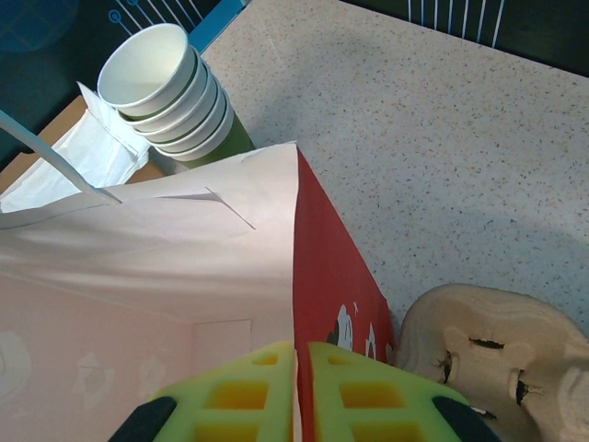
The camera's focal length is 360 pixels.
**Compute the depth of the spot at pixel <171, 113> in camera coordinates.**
The spot at pixel <171, 113> sits about 0.297 m away.

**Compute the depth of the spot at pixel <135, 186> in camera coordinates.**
The spot at pixel <135, 186> sits about 0.124 m away.

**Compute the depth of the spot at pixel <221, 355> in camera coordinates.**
The spot at pixel <221, 355> sits about 0.361 m away.

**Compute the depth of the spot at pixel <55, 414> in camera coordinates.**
The spot at pixel <55, 414> sits about 0.216 m away.

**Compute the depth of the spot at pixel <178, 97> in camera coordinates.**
The spot at pixel <178, 97> sits about 0.290 m away.

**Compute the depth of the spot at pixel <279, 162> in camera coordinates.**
The spot at pixel <279, 162> sits about 0.106 m away.

